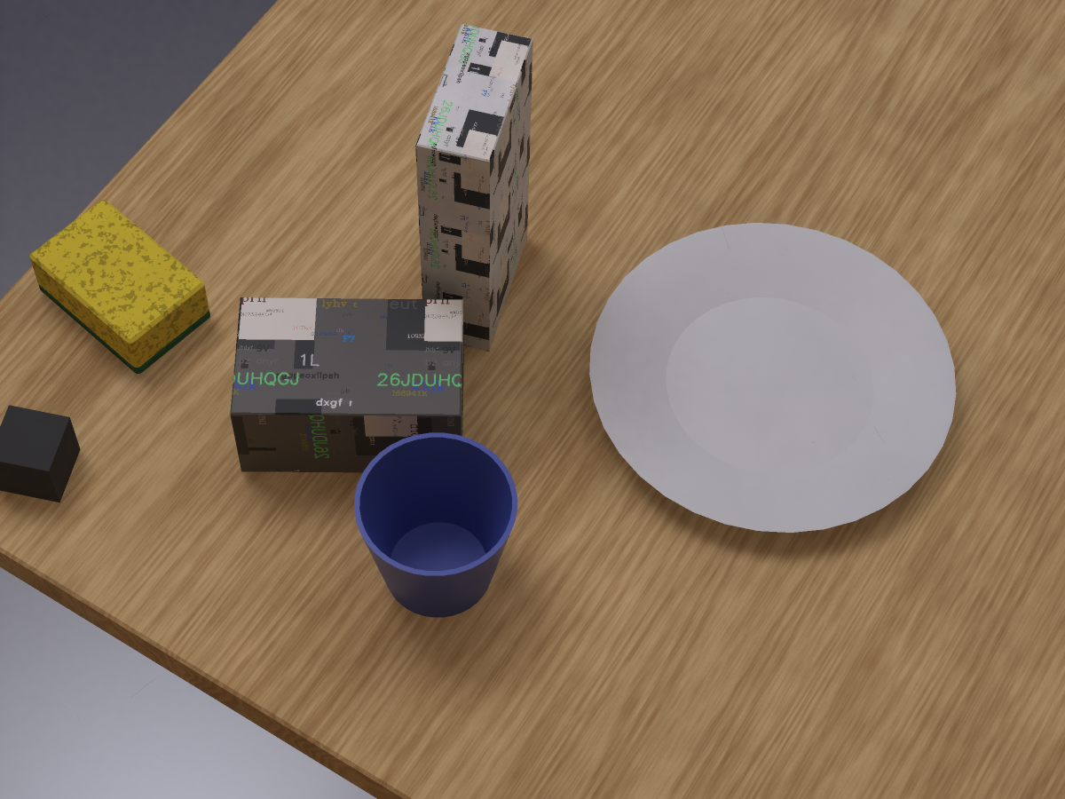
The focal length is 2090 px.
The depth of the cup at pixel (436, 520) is one hundred twenty-one centimetres.
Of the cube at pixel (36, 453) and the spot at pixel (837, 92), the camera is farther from the spot at pixel (837, 92).
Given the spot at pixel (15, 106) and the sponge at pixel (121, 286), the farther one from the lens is the spot at pixel (15, 106).
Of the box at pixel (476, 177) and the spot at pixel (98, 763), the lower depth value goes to the box at pixel (476, 177).
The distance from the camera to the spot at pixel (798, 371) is one hundred twenty-eight centimetres.
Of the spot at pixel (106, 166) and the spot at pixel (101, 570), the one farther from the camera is the spot at pixel (106, 166).
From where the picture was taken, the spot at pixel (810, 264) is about one hundred thirty-one centimetres away.
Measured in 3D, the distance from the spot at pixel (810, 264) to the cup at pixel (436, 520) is twenty-nine centimetres.
